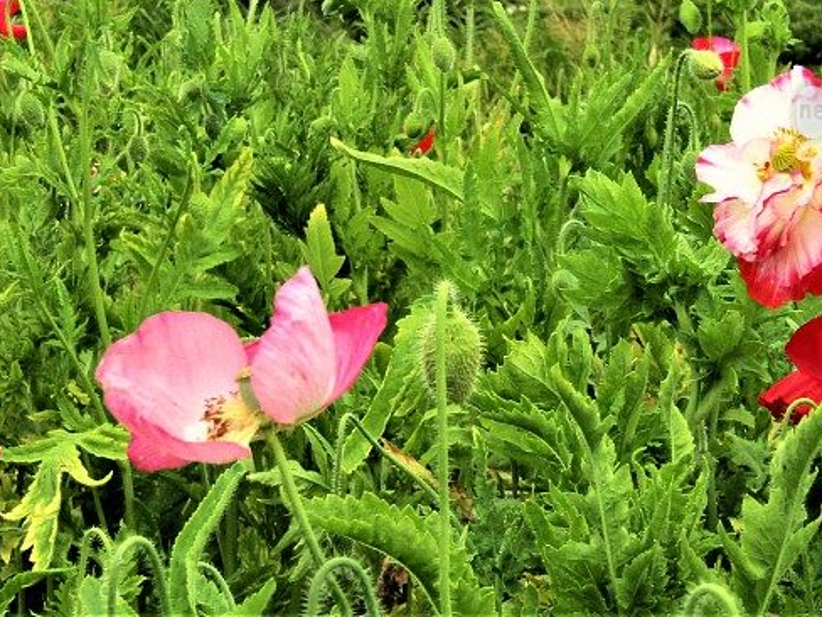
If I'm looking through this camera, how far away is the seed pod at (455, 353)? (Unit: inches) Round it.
23 inches
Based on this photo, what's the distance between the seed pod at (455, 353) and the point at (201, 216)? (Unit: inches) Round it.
12 inches
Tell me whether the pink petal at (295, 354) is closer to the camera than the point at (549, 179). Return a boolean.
true
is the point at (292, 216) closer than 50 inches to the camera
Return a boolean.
true
